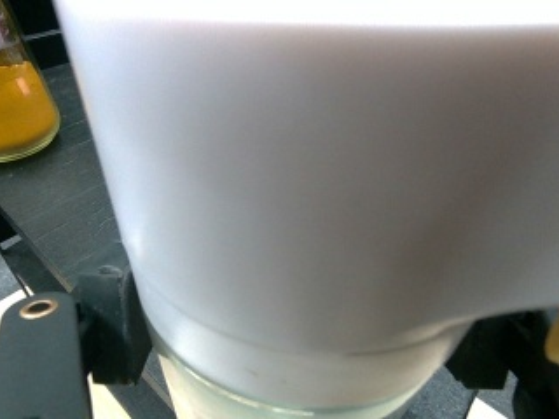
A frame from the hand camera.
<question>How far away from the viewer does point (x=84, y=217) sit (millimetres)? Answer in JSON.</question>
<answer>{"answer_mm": 197}</answer>
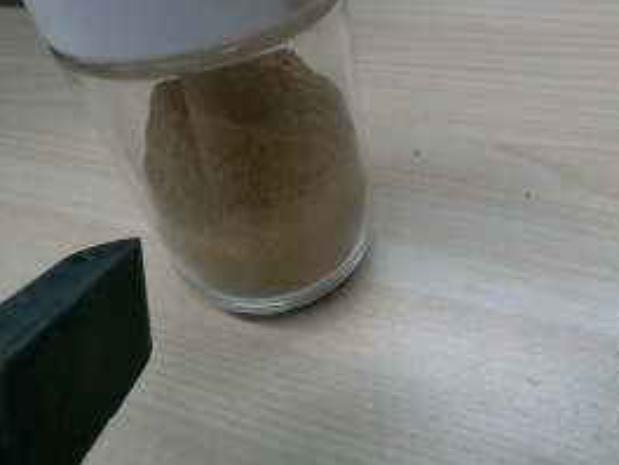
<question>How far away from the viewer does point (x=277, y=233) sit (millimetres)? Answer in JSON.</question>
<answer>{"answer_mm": 155}</answer>
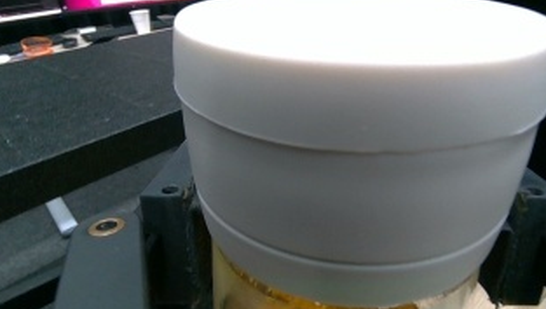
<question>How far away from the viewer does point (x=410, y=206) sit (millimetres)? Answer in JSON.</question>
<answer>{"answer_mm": 52}</answer>
